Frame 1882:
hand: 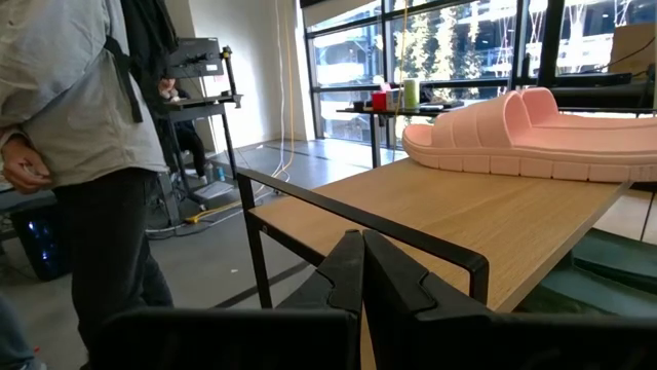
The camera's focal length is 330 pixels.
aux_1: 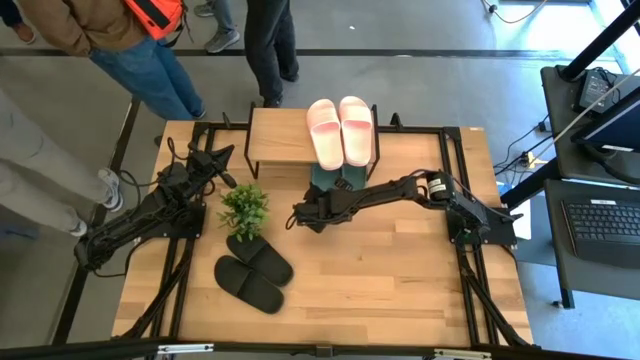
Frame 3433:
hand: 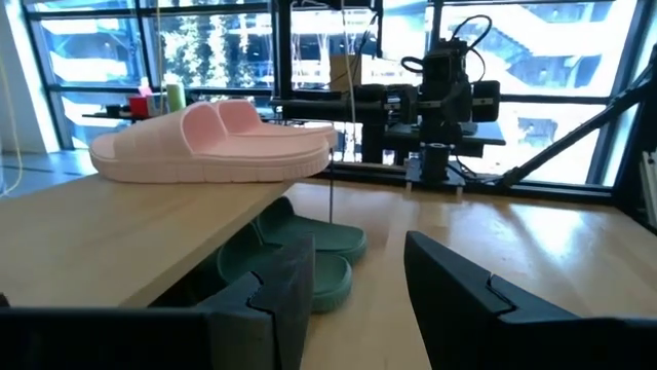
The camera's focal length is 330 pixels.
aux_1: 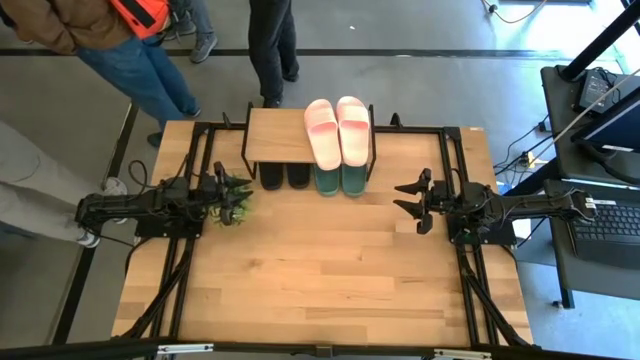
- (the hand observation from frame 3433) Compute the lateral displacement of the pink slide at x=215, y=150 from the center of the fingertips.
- 0.121 m left.
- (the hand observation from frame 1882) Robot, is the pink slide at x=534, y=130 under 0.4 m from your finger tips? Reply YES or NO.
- YES.
